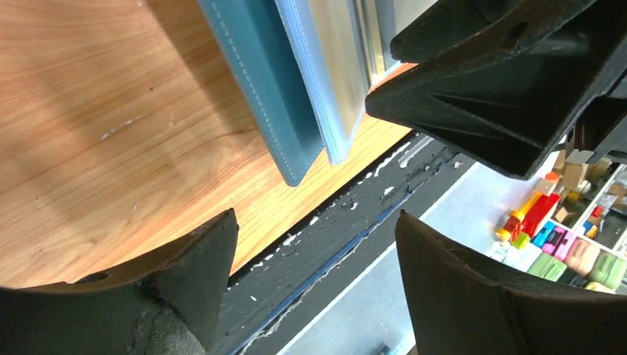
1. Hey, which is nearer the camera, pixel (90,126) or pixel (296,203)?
The nearer one is pixel (90,126).
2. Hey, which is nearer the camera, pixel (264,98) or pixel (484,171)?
The nearer one is pixel (264,98).
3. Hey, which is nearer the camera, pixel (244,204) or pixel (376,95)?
The nearer one is pixel (376,95).
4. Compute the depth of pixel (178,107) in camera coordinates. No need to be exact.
I'd say 14 cm.
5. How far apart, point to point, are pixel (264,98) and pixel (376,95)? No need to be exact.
Best guess: 6 cm.
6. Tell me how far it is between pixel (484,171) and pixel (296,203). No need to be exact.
I'd say 33 cm.
